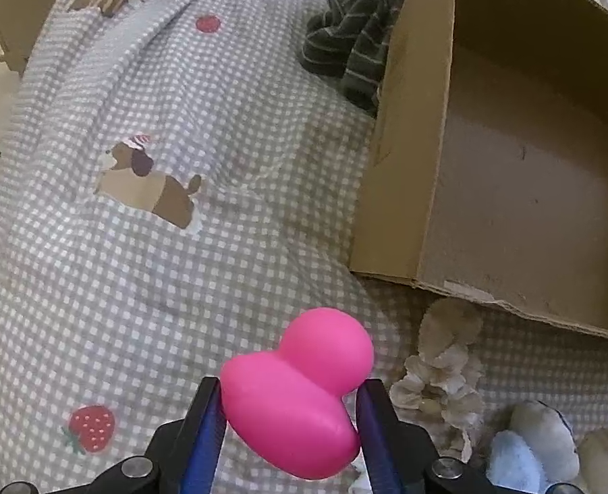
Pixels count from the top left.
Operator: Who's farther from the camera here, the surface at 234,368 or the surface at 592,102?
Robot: the surface at 592,102
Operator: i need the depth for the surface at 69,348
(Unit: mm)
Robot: about 183mm
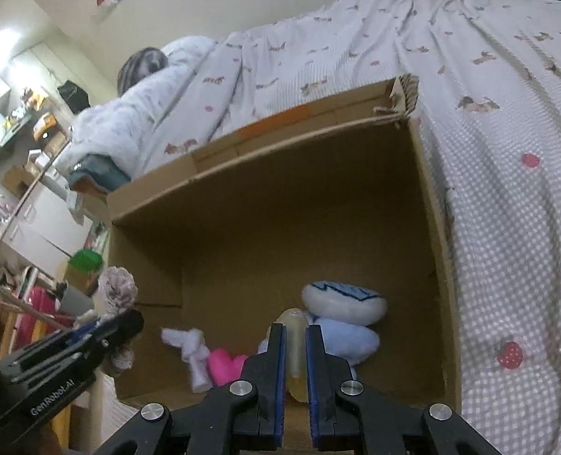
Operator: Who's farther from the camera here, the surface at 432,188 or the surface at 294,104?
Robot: the surface at 294,104
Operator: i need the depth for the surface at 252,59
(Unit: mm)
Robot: about 832mm
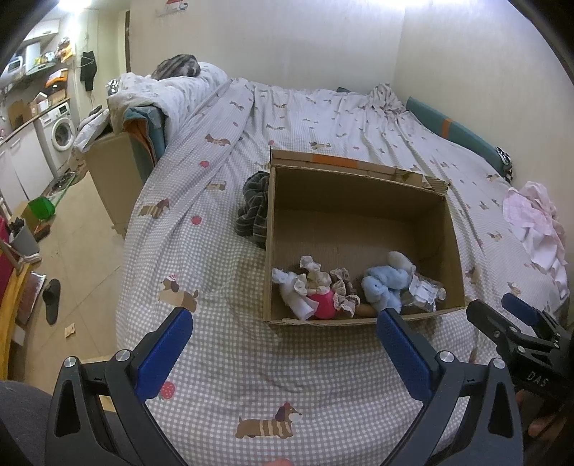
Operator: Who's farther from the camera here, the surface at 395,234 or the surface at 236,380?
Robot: the surface at 395,234
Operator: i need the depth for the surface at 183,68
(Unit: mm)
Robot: about 656mm
